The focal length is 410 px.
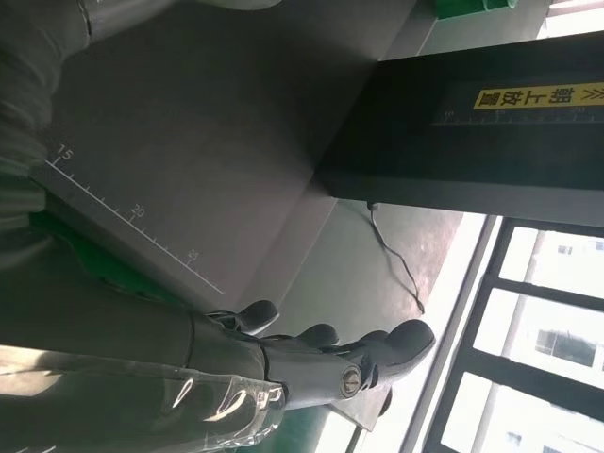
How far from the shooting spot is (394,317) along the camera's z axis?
57.9cm

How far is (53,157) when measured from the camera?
216mm

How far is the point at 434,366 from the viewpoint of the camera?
2.313 meters

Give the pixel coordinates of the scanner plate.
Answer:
[206, 113]

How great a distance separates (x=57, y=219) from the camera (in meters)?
0.234

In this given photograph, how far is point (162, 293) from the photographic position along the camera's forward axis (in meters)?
0.283
